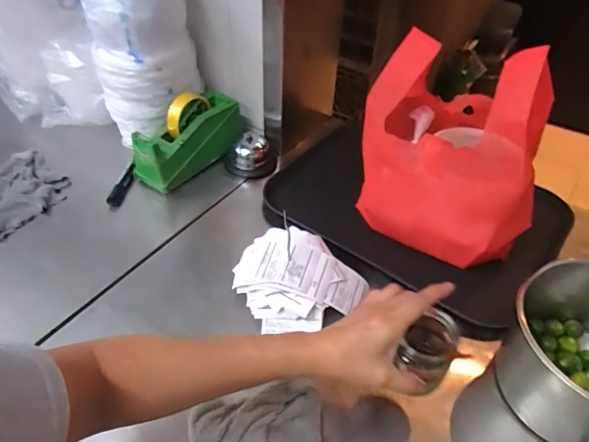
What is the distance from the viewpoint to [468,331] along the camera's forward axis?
0.582 m

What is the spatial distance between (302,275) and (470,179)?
0.239 metres

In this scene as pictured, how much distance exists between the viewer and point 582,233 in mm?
741

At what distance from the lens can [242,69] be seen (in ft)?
2.851

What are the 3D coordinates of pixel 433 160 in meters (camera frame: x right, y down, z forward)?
(0.167, -0.071, 0.532)

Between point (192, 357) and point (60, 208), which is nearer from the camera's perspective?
point (192, 357)

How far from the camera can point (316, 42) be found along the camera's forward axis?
0.799 meters

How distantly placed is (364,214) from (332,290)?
0.541 ft

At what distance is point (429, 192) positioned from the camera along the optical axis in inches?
22.19

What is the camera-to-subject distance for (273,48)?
29.37 inches

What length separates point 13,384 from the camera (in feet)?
0.765

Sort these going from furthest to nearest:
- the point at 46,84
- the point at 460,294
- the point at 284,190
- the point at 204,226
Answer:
the point at 46,84
the point at 284,190
the point at 204,226
the point at 460,294

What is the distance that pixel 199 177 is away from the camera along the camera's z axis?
31.20 inches

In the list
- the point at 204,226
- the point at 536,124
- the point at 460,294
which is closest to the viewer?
the point at 536,124

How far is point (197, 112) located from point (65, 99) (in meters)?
0.303

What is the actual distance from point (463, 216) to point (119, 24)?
566 mm

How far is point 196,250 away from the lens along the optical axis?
0.642 meters

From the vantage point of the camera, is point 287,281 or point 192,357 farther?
point 287,281

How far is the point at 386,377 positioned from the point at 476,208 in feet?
0.891

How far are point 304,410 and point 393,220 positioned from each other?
297 mm

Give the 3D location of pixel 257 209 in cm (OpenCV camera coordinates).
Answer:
(-6.2, -1.7, 72.4)

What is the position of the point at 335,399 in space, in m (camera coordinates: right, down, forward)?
(0.049, 0.213, 0.495)

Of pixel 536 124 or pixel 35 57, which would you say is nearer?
pixel 536 124
